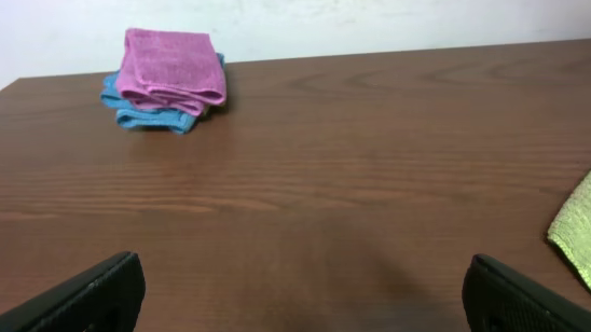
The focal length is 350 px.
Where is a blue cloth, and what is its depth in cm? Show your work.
Pixel: (172, 119)
Opposite edges: (104, 90), (177, 133)
Apparent span = sqrt((177 - 104)**2 + (133 - 90)**2) = 85 px
Physical span ~ 10.1 cm
Distance = focal length * physical span / apparent span = 350 * 10.1 / 85 = 41.6 cm
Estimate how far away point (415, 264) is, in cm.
27.1
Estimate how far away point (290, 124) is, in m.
0.448
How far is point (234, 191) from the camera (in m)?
0.356
